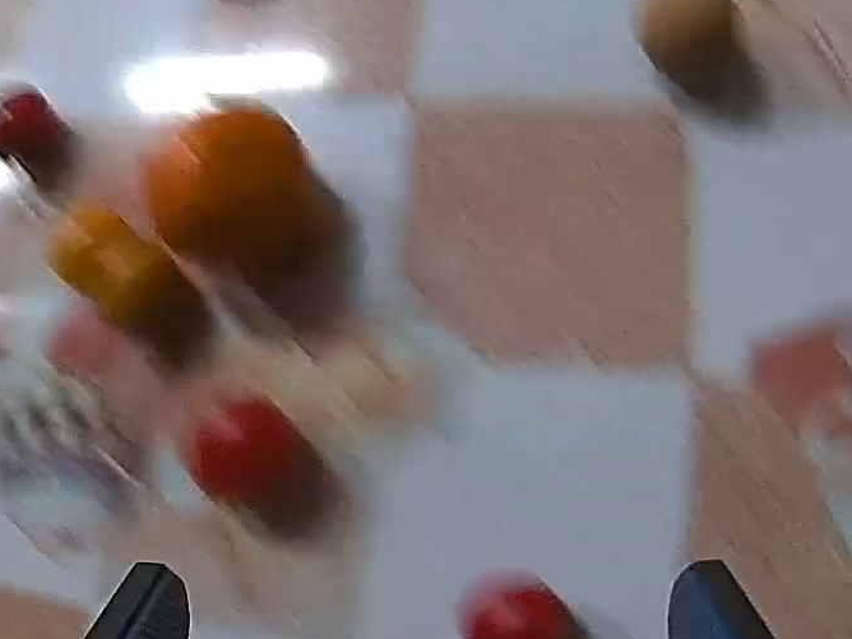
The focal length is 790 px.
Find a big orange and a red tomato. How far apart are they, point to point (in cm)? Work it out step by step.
Big orange: pixel (231, 184), depth ~ 15.4 cm
Red tomato: pixel (513, 623), depth ~ 14.1 cm
Gap in the image plane ~ 10.2 cm
Depth gap = 15.4 - 14.1 = 1.3 cm
Distance = sqrt(gap in the image plane**2 + depth gap**2) = sqrt(10.2**2 + 1.3**2) = 10.3 cm
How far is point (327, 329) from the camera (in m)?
0.175
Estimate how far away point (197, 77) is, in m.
0.196
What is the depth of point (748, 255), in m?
0.162
